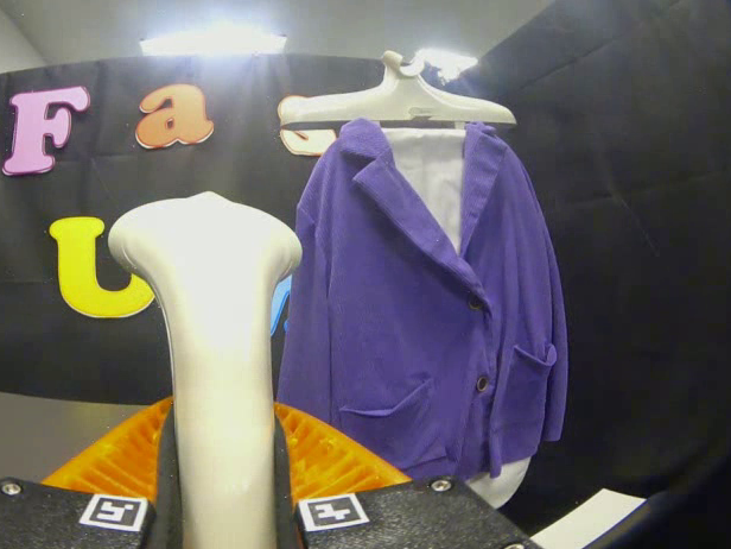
The distance between the camera and the white inner garment seen at (436, 172) comes out to 0.520 metres.
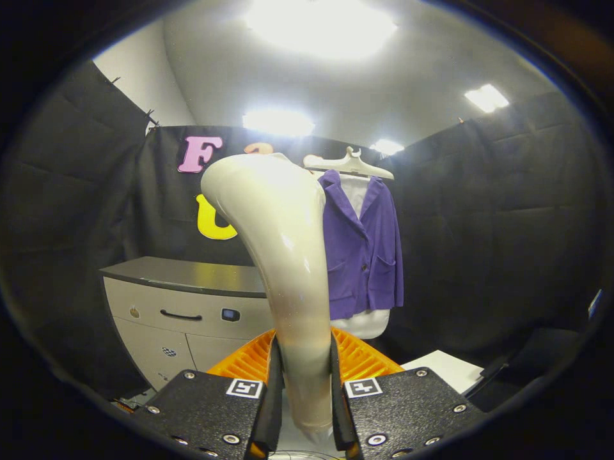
The distance between the camera and the jacket seen at (366, 249) comes out to 0.733 metres.
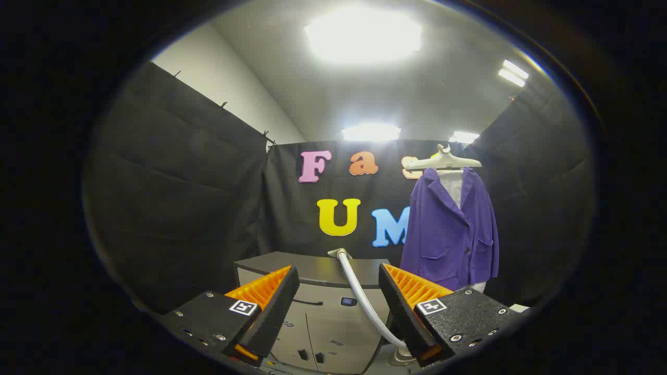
The distance between the camera and pixel (287, 249) comes out to 1.090 metres.
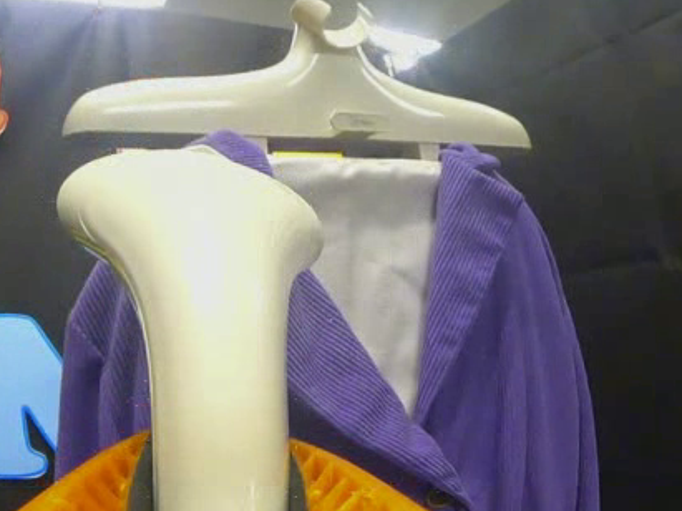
The distance between the camera and the cream garment steamer seen at (214, 382) comes out to 0.116 metres.
